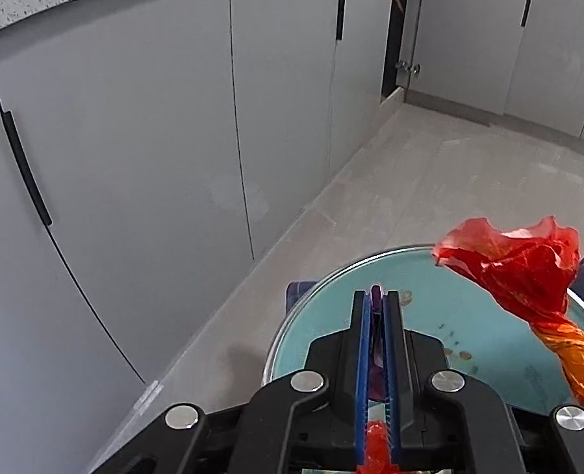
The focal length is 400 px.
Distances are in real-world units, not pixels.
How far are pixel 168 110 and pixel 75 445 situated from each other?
0.58 metres

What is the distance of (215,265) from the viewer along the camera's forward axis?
0.82 metres

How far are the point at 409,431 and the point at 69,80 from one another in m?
0.47

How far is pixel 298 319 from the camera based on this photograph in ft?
0.79

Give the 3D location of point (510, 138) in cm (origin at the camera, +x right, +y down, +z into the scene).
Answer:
(95.2, -43.2, 154.0)

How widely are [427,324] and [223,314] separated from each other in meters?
0.66

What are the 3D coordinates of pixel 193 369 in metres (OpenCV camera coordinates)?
(-0.219, 0.280, 0.811)

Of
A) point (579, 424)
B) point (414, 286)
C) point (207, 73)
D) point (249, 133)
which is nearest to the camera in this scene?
point (579, 424)

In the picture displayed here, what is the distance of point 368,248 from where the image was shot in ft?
3.62

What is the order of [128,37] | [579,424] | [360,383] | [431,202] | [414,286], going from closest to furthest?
[579,424], [360,383], [414,286], [128,37], [431,202]

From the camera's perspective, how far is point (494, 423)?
0.198 feet

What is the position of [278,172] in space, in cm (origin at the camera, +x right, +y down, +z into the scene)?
(-3.3, -14.8, 92.2)

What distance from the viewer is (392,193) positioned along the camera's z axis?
4.200 ft

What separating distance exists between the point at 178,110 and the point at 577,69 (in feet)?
5.08

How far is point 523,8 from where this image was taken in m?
1.20

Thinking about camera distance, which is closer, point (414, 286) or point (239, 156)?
point (414, 286)

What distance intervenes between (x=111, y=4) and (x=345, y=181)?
1.03 m

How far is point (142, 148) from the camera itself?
1.744 ft

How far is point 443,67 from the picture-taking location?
155.1 centimetres

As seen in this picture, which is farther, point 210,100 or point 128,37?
point 210,100

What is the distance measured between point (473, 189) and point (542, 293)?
1261mm

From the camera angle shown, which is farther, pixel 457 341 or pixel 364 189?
pixel 364 189

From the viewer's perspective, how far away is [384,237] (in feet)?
3.72
